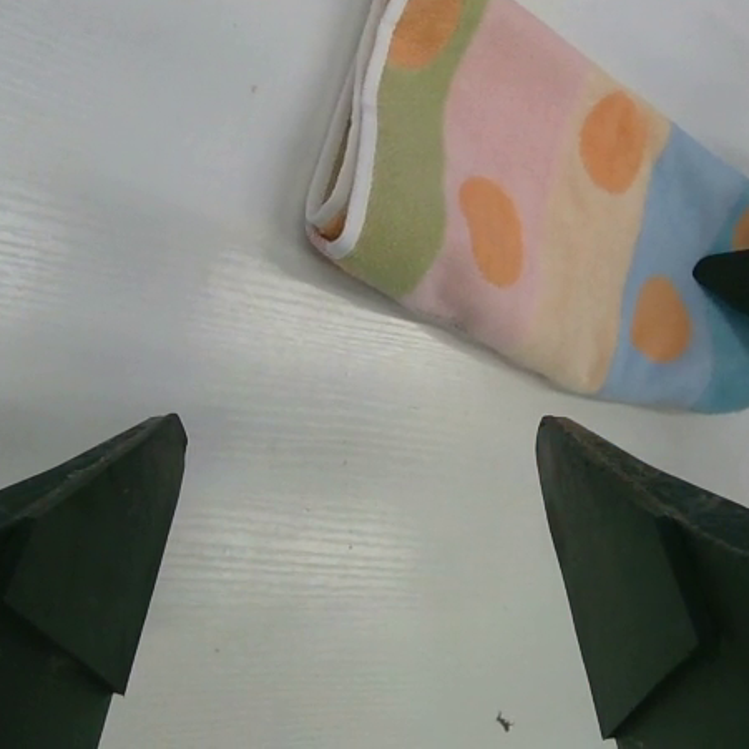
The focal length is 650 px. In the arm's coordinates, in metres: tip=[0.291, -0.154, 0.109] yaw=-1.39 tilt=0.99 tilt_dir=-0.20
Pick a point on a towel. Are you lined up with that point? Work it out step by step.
Towel: at (497, 185)
Where the gripper would land if lowered vertically: (234, 405)
Offset right in the image ≈ 0.105 m
Offset up in the image ≈ 0.087 m
Image right, in the arm's axes = (cos(yaw), sin(yaw)) = (cos(-1.39), sin(-1.39)) = (0.180, -0.984)
Image up, in the arm's axes = (-sin(yaw), cos(yaw)) = (0.984, 0.180)
Move = offset right × image right + offset up × image up = 0.105 × (0.180, -0.984) + 0.087 × (0.984, 0.180) = (0.105, -0.088) m
Target = tip + move = (0.291, -0.154) + (0.105, -0.088) = (0.396, -0.242) m
Length of the move = √(0.105² + (-0.088)²) = 0.137 m
Lined up (within 0.02 m)? 0.137 ≥ 0.02, so no
